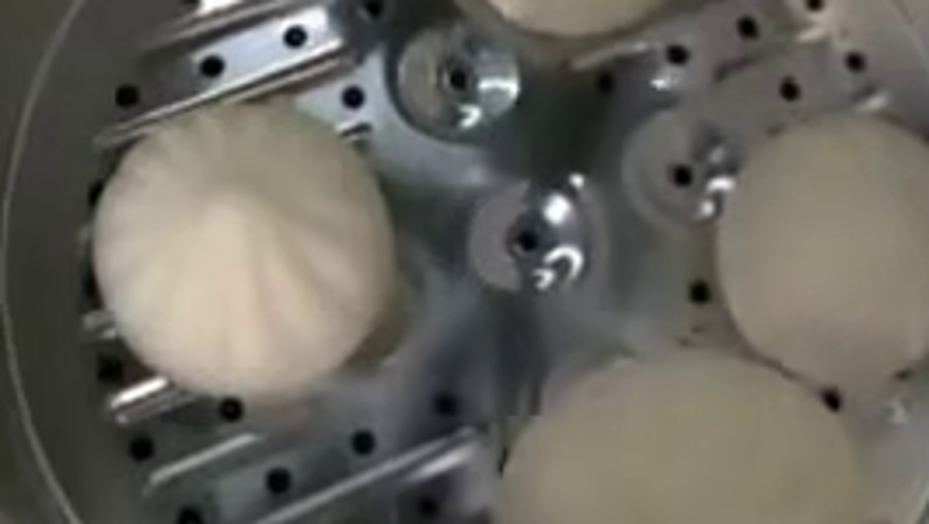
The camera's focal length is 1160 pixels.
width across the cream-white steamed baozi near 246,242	7.2 centimeters
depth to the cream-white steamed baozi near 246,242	27.5 centimeters
